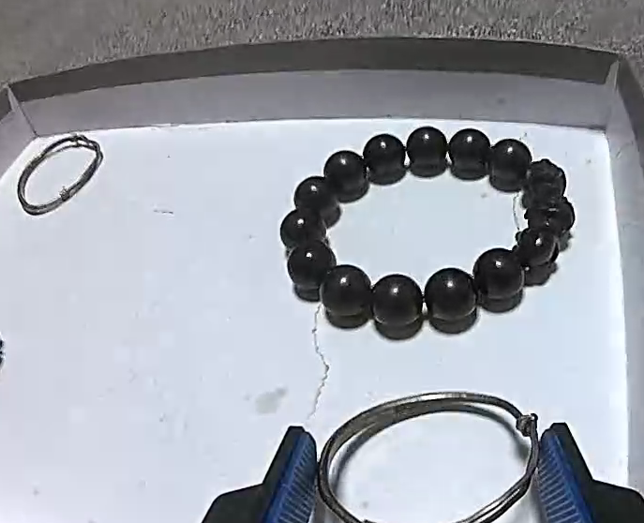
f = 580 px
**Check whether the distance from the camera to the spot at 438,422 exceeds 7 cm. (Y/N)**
Y

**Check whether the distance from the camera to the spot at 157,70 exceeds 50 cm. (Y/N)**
N

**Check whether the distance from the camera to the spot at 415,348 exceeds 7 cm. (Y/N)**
Y

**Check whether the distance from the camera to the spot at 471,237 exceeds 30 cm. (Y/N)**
N

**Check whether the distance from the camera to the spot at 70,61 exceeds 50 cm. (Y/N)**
N

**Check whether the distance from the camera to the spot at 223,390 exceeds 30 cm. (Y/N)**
N

